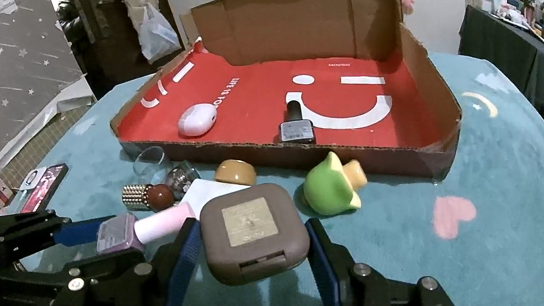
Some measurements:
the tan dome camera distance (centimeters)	19.4
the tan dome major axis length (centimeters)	3.4
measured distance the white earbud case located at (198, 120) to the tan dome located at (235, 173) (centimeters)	11.5
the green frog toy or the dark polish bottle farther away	dark polish bottle
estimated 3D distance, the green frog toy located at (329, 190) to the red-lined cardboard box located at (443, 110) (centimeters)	12.3
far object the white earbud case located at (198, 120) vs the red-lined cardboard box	white earbud case
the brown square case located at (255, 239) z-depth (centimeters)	10.2
